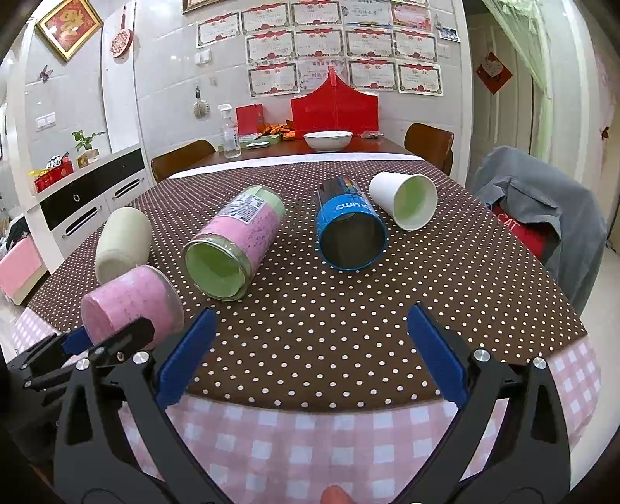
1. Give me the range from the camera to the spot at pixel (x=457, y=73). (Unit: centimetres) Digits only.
95.2
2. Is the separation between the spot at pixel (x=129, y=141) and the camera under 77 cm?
no
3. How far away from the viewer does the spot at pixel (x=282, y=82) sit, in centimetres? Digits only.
109.0
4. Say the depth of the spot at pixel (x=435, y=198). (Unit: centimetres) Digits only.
28.9
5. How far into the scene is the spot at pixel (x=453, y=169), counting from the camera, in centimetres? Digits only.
127.6
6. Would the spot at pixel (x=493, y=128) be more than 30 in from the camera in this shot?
yes
